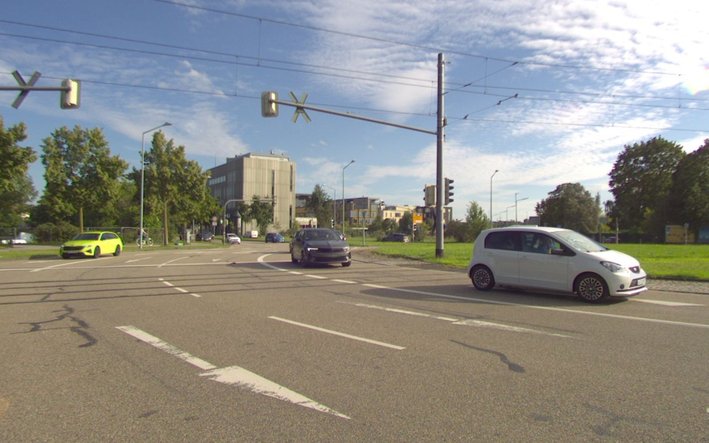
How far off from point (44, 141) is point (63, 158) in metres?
1.78

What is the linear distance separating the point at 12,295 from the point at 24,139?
58.5ft

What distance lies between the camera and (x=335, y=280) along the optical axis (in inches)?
559

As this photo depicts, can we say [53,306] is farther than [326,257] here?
No

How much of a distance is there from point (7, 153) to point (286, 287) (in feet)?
69.7

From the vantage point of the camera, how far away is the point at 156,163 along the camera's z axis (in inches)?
1676

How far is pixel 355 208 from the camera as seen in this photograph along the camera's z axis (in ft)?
168

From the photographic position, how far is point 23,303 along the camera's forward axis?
978 cm

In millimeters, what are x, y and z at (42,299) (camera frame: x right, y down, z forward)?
(-6600, 1600, 10051)

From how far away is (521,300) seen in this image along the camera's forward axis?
9878 millimetres

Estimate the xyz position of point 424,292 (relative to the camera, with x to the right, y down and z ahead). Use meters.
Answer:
(1.59, 1.58, 11.19)

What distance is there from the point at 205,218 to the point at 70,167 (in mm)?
35228

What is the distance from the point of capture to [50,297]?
10.7m

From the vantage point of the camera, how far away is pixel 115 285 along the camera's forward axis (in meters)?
13.3

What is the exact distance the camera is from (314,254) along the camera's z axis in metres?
17.9

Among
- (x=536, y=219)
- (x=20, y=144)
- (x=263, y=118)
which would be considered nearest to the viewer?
(x=263, y=118)

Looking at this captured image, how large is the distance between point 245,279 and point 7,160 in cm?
1859

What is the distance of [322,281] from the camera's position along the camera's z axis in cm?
1368

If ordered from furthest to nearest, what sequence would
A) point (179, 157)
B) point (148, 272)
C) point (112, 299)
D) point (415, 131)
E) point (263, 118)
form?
point (179, 157), point (415, 131), point (263, 118), point (148, 272), point (112, 299)

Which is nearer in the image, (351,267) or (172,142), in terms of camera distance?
(351,267)

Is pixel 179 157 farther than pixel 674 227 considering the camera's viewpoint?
No

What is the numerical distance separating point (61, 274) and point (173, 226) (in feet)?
171

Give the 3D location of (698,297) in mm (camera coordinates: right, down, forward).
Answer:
(7185, 1540, 10501)
